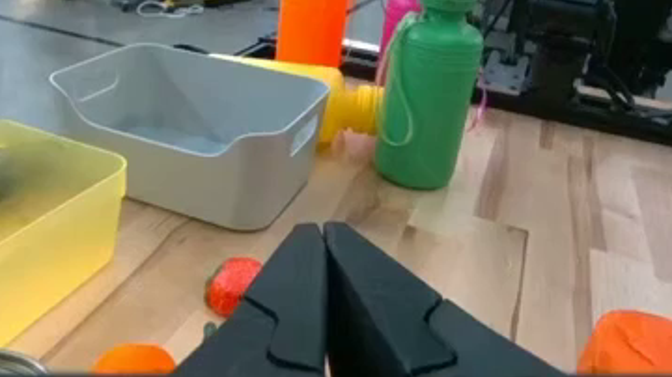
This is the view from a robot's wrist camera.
**Question:** Say the depth of the spot at pixel (x=172, y=264). Report lengths in cm. No need to be exact. Return JSON.
**Answer:** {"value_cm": 39}

**Question:** Can you estimate how far the spot at pixel (x=172, y=264) is from the spot at pixel (x=228, y=219) (cm)? No need to be exact. Return JSON.
**Answer:** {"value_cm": 5}

**Question:** How far into the scene is the spot at pixel (x=665, y=254), counting from the camera (cm)? No need to be exact. Return JSON.
**Answer:** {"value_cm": 49}

**Question:** Compared with the spot at pixel (x=359, y=111), is the spot at pixel (x=605, y=79) closer to the camera? Return JSON.
**Answer:** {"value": false}

**Question:** What depth does the camera see the spot at pixel (x=650, y=279) at (cm)? No need to be exact. Return JSON.
**Answer:** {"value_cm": 46}

**Question:** How far back from the lens is the spot at pixel (x=228, y=219) (cm)? No need to be exact. Return JSON.
**Answer:** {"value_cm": 42}

**Question:** I'm wondering how far the spot at pixel (x=213, y=189) is from the spot at pixel (x=605, y=79). Report lengths in cm. No need to be exact. Return JSON.
**Answer:** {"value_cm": 57}

**Question:** What depth does the camera see the spot at pixel (x=213, y=189) at (cm)? No need to be exact. Return JSON.
**Answer:** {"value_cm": 42}

